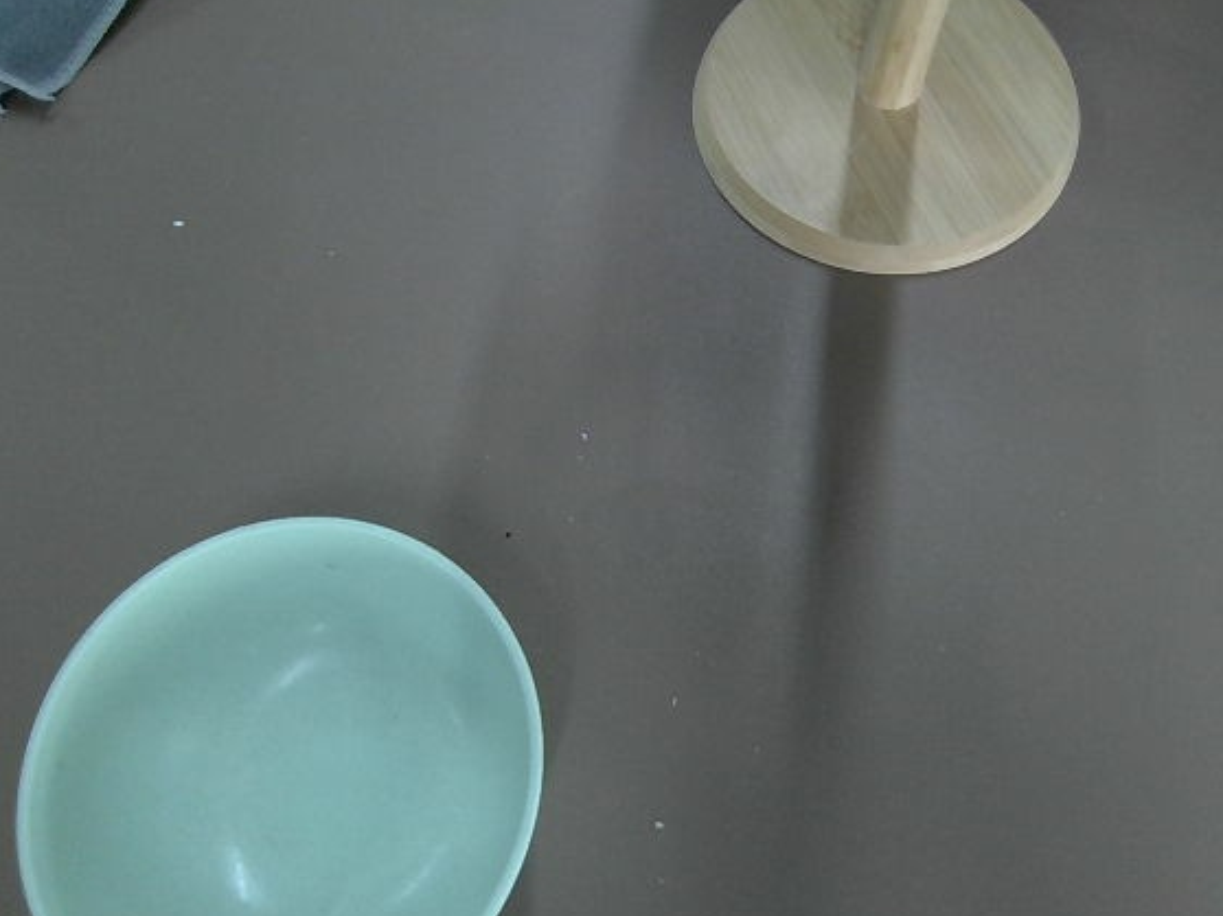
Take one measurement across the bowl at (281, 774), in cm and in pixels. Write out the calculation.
True size ≈ 13.4 cm
Opposite edges: (25, 758), (540, 758)
Size in the image = 540 - 25 = 515 px
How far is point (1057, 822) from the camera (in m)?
0.307
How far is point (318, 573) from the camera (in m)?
0.296
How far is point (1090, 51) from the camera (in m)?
0.416
